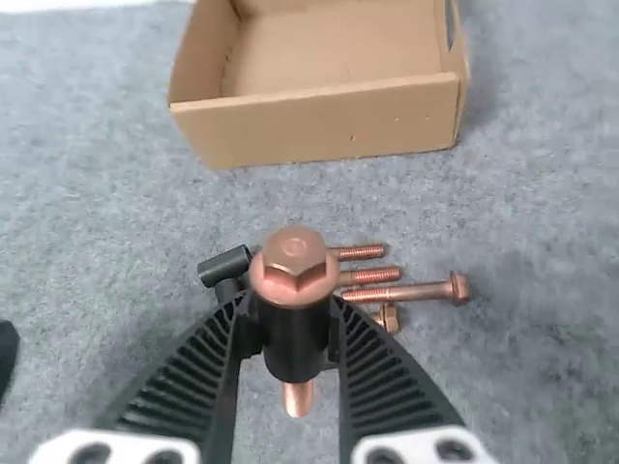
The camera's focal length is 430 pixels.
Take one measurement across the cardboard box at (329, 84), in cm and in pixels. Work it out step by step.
True size: about 19.7 cm
Edge pixels: (170, 84), (467, 84)
Size in the image = 467 - 170 = 297 px
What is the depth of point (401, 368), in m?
0.097
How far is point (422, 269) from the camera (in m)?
0.273
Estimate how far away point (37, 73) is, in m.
0.450
